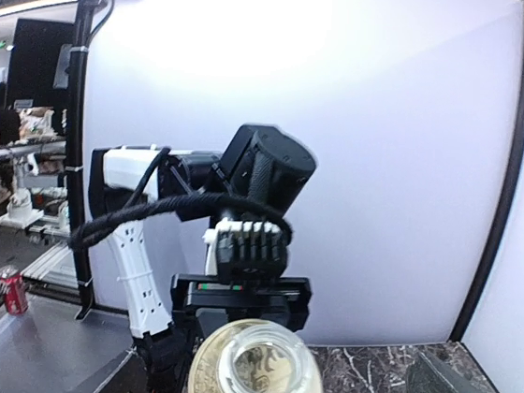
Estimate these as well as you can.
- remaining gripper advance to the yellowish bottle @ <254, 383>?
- 0.6 inches
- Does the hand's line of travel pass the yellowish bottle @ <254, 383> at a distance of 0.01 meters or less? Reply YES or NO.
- NO
